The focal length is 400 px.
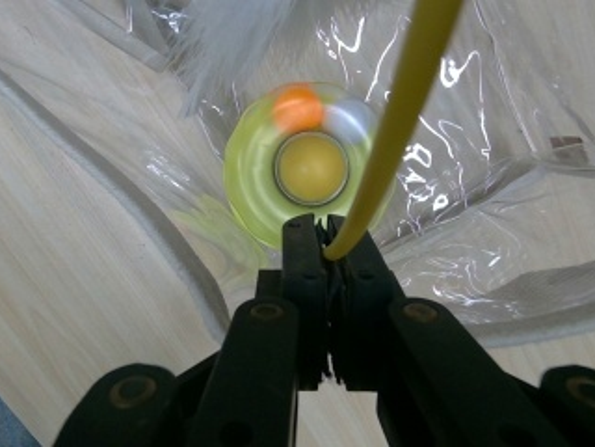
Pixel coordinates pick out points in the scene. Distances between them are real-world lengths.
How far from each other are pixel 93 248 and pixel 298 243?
228 millimetres

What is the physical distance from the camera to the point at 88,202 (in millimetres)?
272

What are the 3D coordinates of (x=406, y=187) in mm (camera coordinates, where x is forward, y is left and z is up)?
(281, -75, 25)

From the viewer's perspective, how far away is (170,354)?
11.82 inches

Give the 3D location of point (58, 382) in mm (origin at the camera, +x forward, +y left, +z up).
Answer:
(299, 182, -121)

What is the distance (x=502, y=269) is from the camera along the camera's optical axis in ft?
1.00

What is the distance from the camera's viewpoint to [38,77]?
254 mm

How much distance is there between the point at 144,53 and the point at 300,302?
235 mm

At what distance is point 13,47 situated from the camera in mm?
250

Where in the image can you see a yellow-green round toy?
(309, 172)

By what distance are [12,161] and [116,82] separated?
89mm

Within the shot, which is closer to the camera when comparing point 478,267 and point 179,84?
point 179,84

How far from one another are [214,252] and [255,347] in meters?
0.23

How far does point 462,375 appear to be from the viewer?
0.188 ft

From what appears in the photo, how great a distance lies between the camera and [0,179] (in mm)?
265

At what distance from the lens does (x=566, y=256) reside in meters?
0.31

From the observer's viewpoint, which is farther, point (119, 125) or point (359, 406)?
point (359, 406)

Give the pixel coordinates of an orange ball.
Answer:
(296, 107)

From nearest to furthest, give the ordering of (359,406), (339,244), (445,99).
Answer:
(339,244), (445,99), (359,406)
